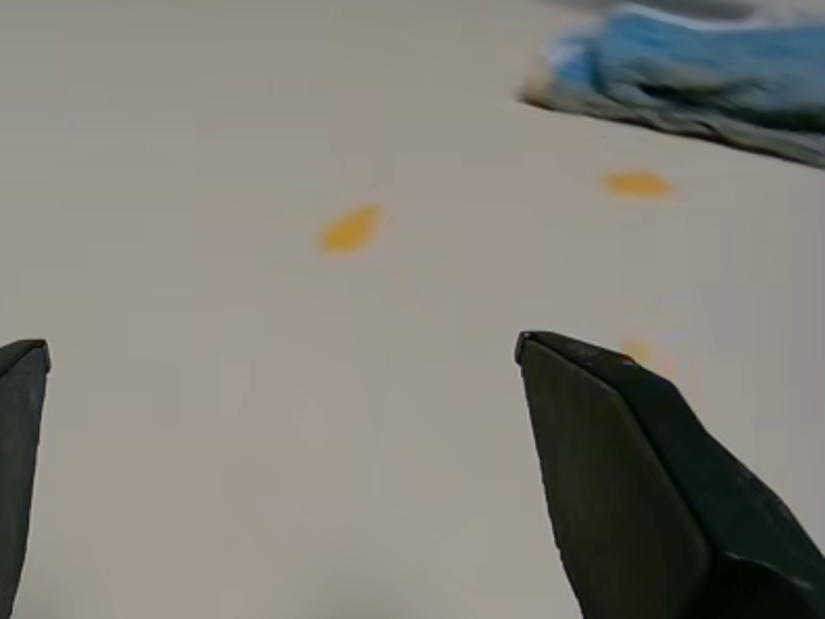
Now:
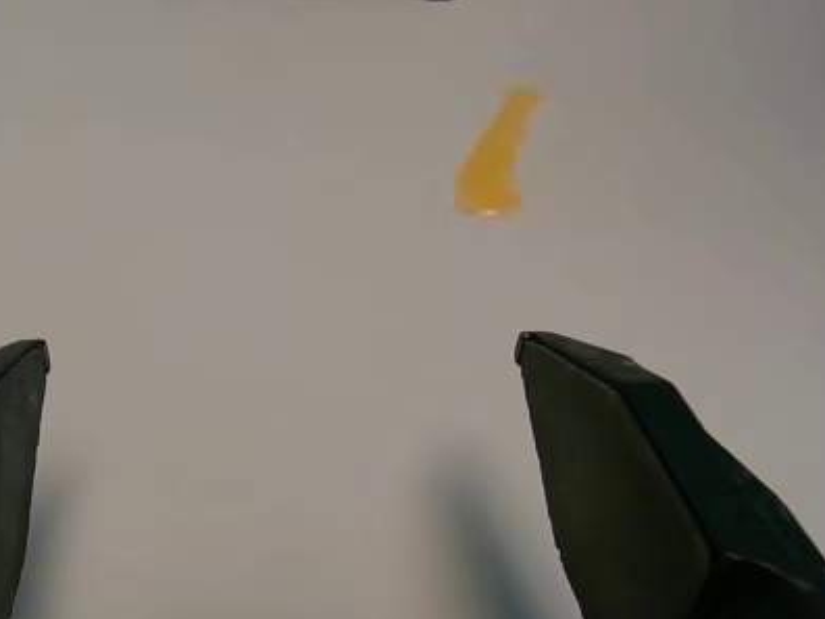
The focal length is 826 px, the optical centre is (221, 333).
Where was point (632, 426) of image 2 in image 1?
on the gripper
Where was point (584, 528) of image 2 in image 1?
on the gripper
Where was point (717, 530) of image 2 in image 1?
on the gripper
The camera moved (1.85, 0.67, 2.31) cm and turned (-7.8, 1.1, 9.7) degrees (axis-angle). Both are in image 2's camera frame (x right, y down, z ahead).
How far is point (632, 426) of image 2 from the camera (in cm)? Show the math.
Same point in image 1: it moves with the camera, so can't triangulate
Estimated depth ≈ 9.2 cm
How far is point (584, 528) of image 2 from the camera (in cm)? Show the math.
Same point in image 1: it moves with the camera, so can't triangulate
Estimated depth ≈ 10.3 cm
